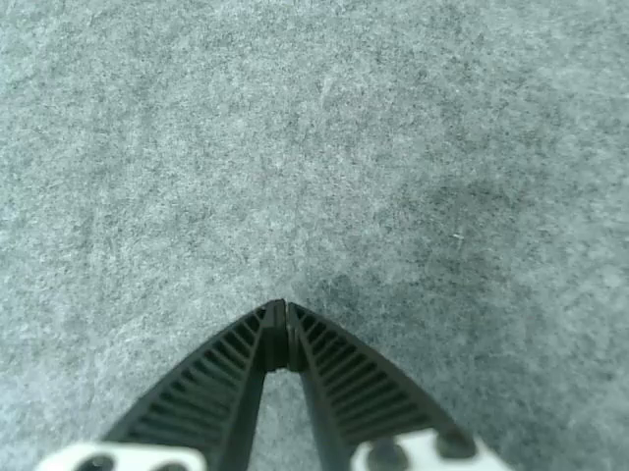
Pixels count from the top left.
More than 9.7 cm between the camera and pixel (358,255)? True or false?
True.

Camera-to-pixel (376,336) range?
From the lens, pixel (376,336) is about 15.3 cm away.

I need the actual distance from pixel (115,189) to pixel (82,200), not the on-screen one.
Measured in 3D, the distance from pixel (115,189) to pixel (82,200) is 1.4 cm.

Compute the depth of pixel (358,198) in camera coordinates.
From the viewpoint of this photo, pixel (358,198) is 16.7 cm away.

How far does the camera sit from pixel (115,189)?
Relative to the camera, pixel (115,189) sits at a depth of 17.5 cm.

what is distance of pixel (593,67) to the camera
Pixel (593,67) appears at a camera distance of 17.5 cm.

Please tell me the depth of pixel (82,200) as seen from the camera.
The scene depth at pixel (82,200) is 17.5 cm.

